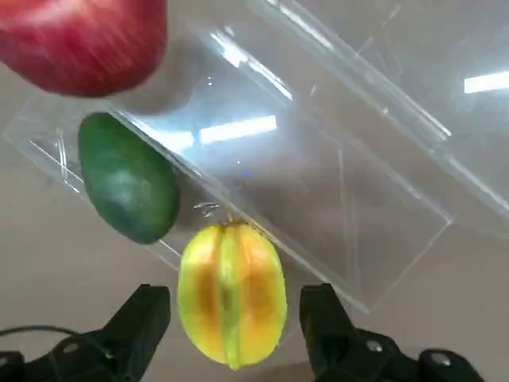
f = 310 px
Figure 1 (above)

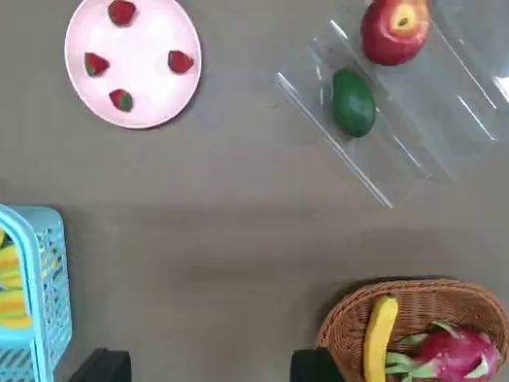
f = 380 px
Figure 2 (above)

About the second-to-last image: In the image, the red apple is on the left.
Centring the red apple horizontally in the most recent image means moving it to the left.
